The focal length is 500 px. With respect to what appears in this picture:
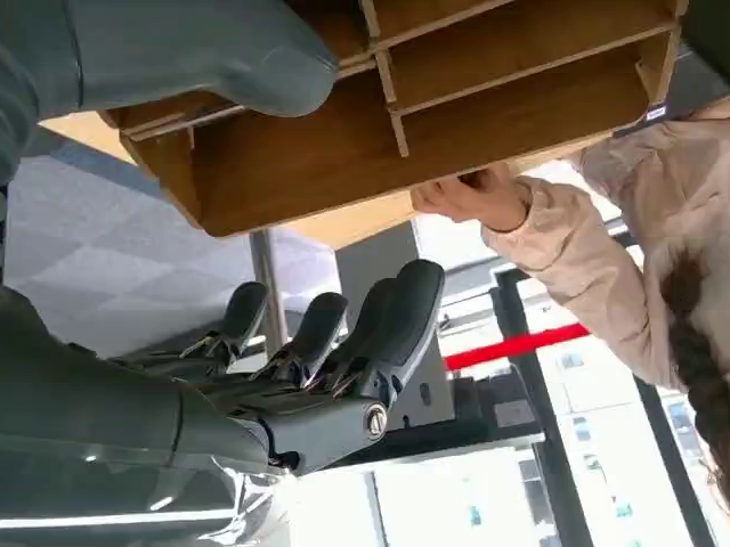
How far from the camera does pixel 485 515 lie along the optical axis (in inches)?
129.05

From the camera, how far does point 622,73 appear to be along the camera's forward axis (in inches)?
8.17

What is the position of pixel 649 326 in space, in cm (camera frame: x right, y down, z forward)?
(37.5, 7.0, 67.3)

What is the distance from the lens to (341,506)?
3293 mm

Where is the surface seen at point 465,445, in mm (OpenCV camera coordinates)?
(200, 344, 996)

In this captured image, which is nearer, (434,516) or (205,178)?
(205,178)

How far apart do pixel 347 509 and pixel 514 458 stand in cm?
117.0

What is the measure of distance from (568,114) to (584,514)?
3375mm

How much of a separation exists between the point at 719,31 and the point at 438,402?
0.952m

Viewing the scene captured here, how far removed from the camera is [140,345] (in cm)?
344.9

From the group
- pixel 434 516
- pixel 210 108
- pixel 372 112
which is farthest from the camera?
pixel 434 516

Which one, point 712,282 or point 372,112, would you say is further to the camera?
point 712,282

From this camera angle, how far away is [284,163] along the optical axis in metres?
0.226

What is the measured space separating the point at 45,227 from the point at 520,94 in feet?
6.777

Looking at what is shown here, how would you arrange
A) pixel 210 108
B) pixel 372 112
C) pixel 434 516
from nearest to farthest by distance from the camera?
pixel 210 108, pixel 372 112, pixel 434 516

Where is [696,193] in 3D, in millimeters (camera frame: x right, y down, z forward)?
(430, -105, 666)

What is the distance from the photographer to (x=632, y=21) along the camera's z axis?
0.595 ft

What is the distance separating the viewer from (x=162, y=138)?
0.209 metres

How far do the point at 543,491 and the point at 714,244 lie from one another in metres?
2.901

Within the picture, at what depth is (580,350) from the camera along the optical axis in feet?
10.690

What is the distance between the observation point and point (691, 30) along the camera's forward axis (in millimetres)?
174

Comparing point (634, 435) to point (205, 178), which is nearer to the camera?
point (205, 178)

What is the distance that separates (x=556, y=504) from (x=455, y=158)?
3359 millimetres
